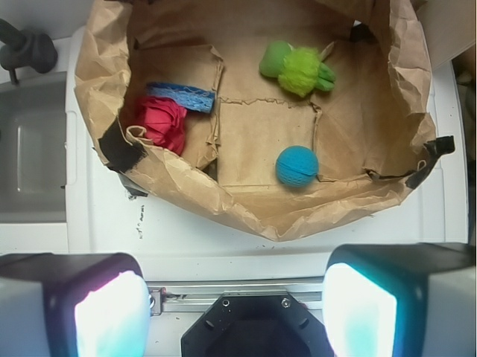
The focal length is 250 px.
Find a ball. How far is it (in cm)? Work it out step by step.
Location: (297, 164)
Edges: (276, 166), (318, 166)
Size in the image = 318 - 276 = 42 px
Physical size ≈ 3.9 cm
Depth = focal length × physical size / size in the image = 250 × 3.9 / 42 = 23.2 cm
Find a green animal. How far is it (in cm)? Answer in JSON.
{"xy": [299, 68], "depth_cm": 22.4}
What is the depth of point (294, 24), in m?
0.25
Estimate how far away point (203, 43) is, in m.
0.27
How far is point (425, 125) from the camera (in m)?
0.15
